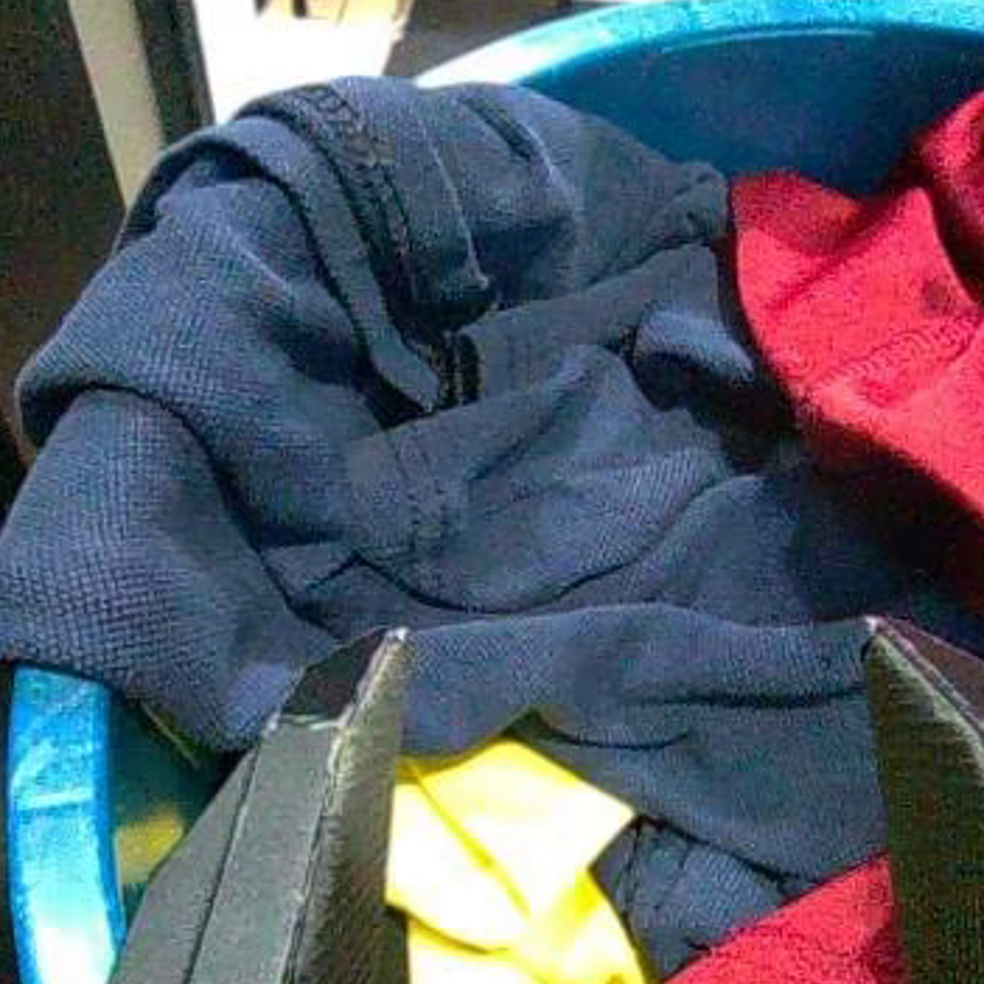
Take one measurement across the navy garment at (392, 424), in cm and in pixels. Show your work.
Actual span ~ 15.1 cm
Edges: (55, 338), (889, 552)
Span in the image = sqrt((889 - 55)**2 + (552 - 338)**2) = 861 px
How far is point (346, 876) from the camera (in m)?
0.080
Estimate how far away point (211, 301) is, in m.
0.179
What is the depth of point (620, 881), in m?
0.217
